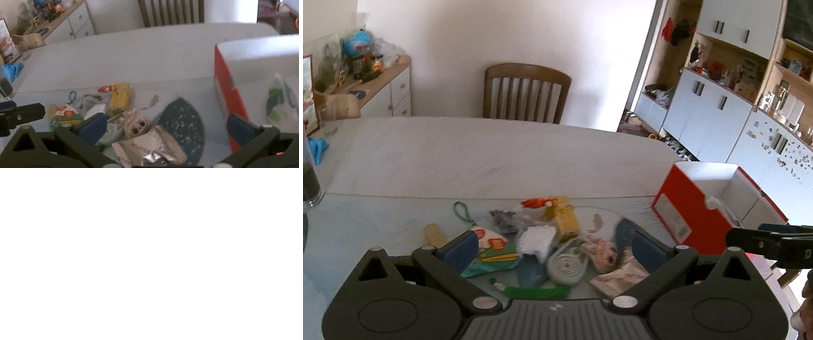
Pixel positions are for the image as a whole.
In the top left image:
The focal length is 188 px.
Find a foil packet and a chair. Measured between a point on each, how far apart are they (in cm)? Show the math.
Foil packet: pixel (152, 148), depth ≈ 26.2 cm
Chair: pixel (171, 3), depth ≈ 124.8 cm
Difference across the image ≈ 59.3 cm
Depth difference = 124.8 - 26.2 = 98.6 cm
Straight-line distance = sqrt(difference across the image^2 + depth difference^2) = sqrt(59.3^2 + 98.6^2) = 115.1 cm
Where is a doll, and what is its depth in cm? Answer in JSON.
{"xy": [135, 124], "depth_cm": 31.9}
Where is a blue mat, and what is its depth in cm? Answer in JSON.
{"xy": [184, 121], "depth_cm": 34.2}
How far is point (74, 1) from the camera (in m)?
1.162
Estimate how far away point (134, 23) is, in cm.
136.1
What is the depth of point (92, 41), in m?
0.662
